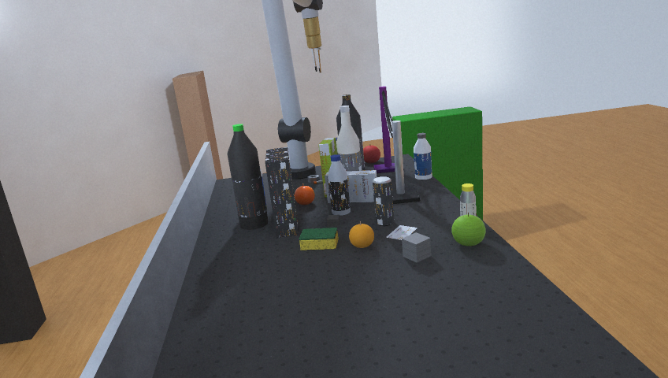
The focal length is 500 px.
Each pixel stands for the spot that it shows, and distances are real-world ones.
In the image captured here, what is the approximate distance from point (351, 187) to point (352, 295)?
0.58m

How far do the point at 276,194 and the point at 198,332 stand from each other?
0.48 meters

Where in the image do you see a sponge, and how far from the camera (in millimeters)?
(318,239), 1311 millimeters

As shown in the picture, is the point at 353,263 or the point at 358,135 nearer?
the point at 353,263

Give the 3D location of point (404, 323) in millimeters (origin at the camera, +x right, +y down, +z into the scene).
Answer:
(137, 261, 971)

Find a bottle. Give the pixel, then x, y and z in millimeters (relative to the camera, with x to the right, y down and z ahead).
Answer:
(422, 157), at (311, -109, 1754)

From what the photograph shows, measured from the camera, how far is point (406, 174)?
6.098 ft

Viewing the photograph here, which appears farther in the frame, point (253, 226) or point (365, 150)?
point (365, 150)

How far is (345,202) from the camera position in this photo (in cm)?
153.0

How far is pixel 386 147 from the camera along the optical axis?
74.65 inches

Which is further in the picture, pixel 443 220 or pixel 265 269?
pixel 443 220

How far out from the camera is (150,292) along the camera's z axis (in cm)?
95.5

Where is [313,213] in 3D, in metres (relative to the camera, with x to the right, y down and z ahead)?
(-0.064, 0.076, 1.581)

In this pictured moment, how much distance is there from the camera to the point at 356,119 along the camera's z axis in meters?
1.78

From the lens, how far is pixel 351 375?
846 mm

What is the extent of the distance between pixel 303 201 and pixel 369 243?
0.41 metres

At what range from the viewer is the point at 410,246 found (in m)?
1.20

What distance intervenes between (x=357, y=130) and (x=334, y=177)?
35.0 centimetres

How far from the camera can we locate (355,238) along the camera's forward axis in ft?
4.19
